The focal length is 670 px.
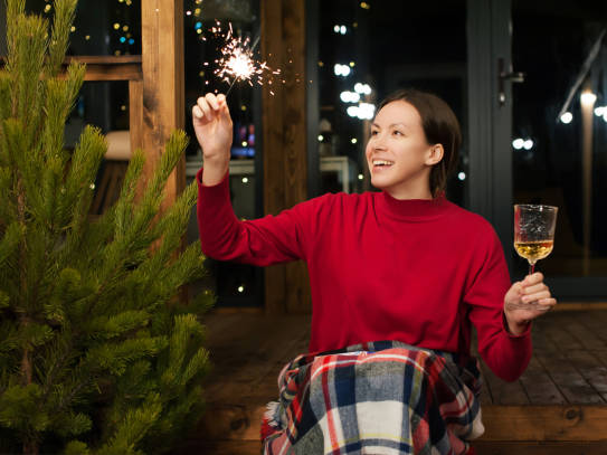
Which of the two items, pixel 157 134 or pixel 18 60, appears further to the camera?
pixel 157 134

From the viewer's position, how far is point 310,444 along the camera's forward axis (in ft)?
4.17

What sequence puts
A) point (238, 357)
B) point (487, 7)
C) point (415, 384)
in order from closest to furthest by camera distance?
point (415, 384) < point (238, 357) < point (487, 7)

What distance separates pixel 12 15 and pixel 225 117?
55 centimetres

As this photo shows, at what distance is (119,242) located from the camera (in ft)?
4.81

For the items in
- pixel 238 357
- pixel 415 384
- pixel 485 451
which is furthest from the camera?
pixel 238 357

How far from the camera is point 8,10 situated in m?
1.50

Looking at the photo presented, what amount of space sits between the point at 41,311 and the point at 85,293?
15 centimetres

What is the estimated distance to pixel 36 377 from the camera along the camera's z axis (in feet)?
5.03

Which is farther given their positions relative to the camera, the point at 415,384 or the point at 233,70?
the point at 233,70

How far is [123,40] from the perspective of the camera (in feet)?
11.3

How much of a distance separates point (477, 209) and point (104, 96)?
2031mm

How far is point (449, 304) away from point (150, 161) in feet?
3.13

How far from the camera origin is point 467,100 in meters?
3.67

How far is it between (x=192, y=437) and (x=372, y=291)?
78 cm

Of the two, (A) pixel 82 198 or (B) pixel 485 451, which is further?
(B) pixel 485 451

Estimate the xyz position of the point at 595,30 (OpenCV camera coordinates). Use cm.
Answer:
(158, -107, 363)

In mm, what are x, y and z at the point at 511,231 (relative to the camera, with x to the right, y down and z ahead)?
(1111, 24, 3585)

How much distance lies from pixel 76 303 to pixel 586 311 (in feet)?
9.74

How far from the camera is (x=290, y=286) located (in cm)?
371

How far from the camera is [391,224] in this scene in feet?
5.17

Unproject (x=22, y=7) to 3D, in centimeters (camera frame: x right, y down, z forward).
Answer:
(-62, -49, 150)

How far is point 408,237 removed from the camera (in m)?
1.55
